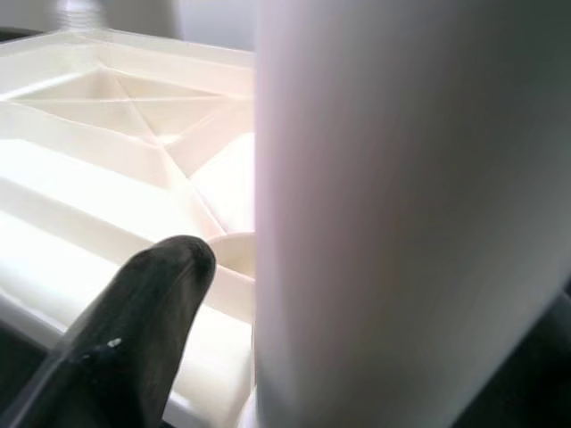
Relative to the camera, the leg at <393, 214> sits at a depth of 2.0 in.
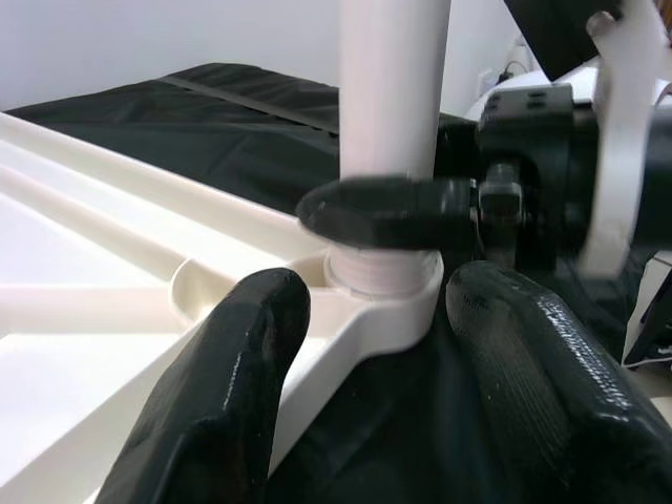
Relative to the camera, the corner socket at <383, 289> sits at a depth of 6.8 in.
